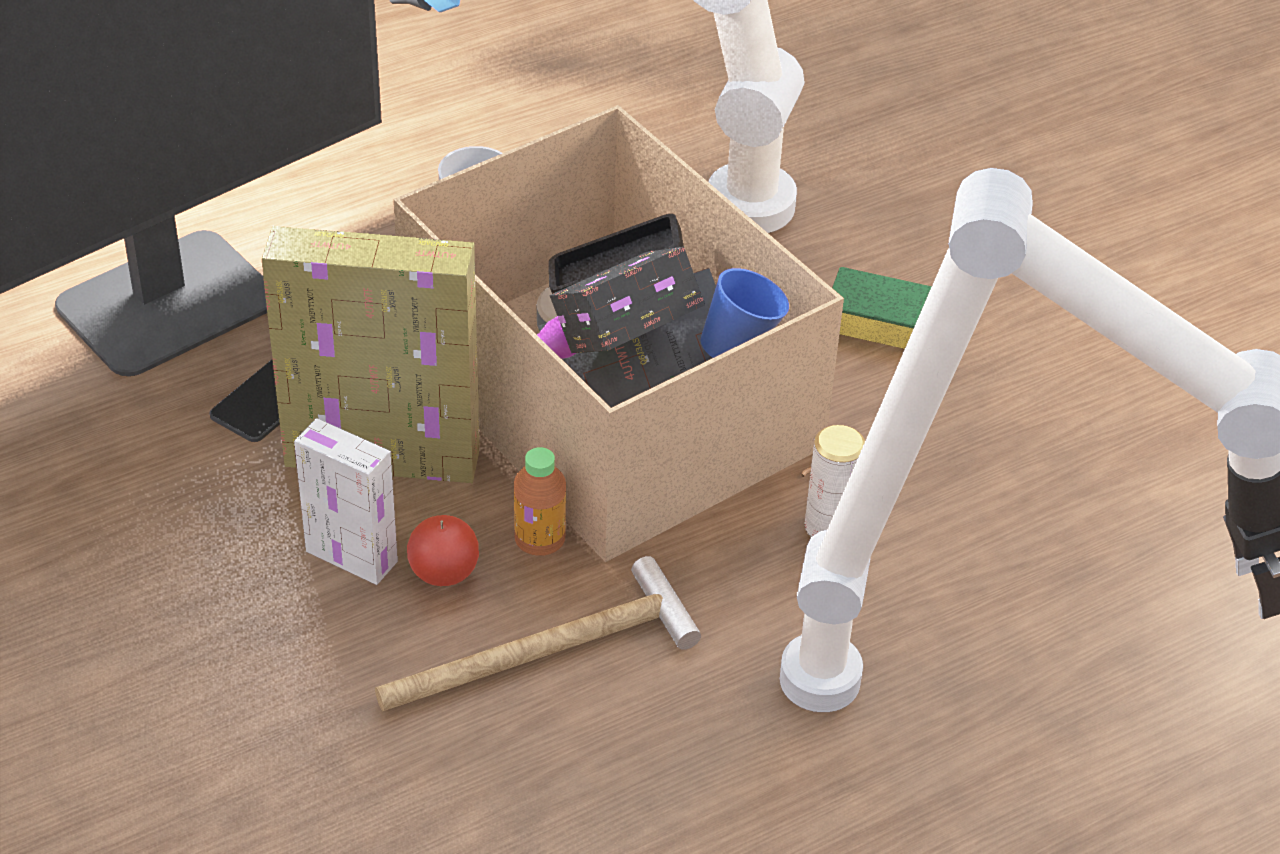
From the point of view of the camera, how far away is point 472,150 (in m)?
2.760

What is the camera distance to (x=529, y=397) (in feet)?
7.858

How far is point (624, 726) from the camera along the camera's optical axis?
2.256 m

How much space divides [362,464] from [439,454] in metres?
0.197

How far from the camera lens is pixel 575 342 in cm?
239.7

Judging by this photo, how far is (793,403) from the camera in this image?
2446 mm

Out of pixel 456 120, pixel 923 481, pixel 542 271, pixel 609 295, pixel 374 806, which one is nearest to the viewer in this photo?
pixel 374 806

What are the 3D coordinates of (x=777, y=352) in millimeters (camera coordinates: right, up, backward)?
(142, 77, -2369)

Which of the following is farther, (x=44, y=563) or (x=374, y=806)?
(x=44, y=563)

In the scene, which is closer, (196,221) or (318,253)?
(318,253)

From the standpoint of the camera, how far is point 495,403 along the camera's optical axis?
2475mm

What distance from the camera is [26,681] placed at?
89.46 inches

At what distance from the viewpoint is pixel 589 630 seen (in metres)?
2.313

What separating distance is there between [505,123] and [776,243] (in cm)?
61.7

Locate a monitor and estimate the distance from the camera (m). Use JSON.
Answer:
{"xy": [162, 147], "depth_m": 2.521}

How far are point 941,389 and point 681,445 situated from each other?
1.481ft

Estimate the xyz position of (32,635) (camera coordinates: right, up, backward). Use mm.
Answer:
(-613, -211, -2314)

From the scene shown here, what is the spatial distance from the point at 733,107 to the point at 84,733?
3.397 ft

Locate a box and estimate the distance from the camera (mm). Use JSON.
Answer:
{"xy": [377, 344], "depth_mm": 2349}
